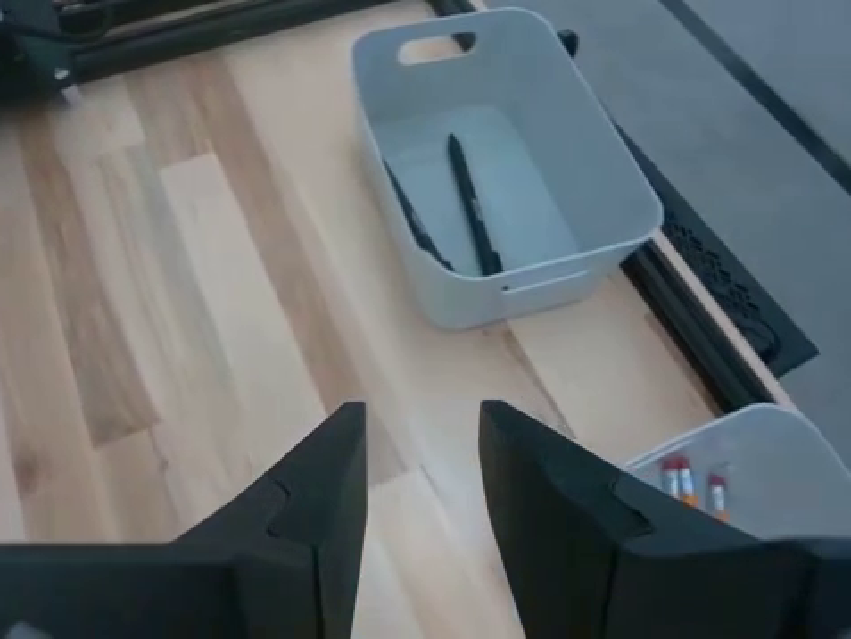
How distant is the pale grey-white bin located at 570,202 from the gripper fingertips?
about 34.0 centimeters

